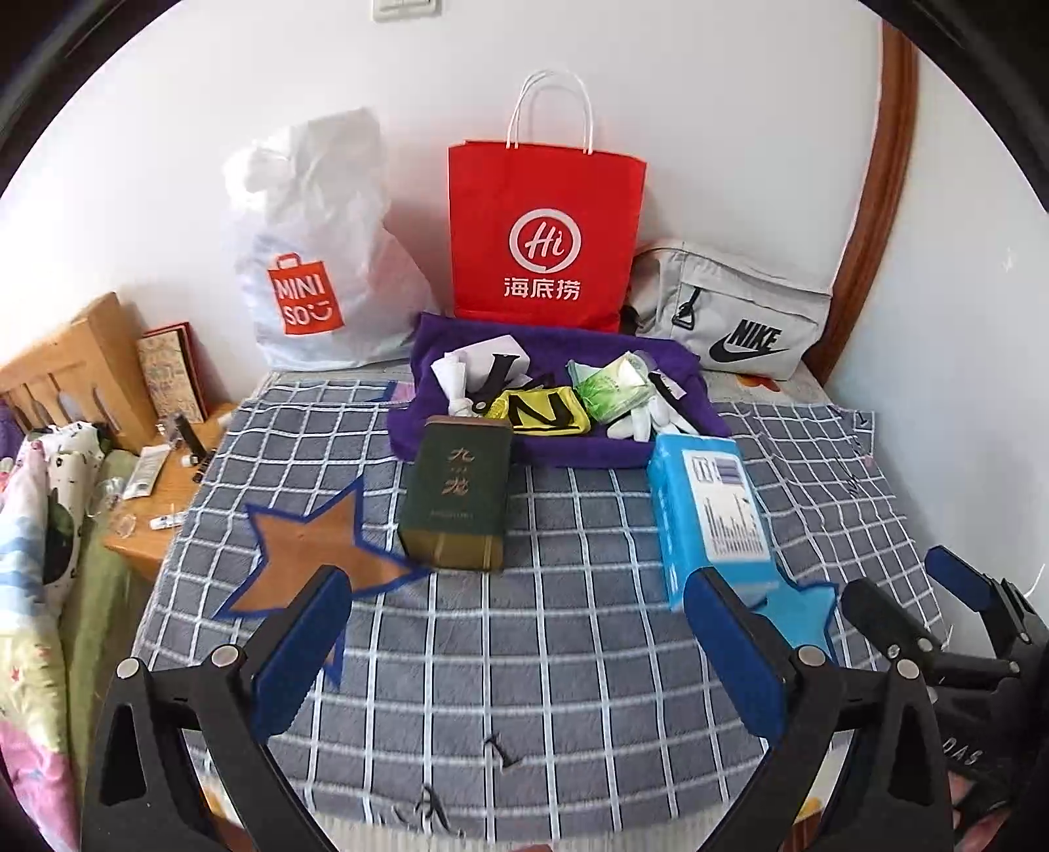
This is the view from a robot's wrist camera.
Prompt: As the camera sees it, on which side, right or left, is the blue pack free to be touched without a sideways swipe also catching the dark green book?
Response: Right.

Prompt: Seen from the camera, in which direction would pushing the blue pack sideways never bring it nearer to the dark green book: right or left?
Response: Right.

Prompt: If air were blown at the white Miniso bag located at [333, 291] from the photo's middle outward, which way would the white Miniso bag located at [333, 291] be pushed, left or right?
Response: Left.

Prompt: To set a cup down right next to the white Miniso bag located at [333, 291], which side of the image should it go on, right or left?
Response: Left.

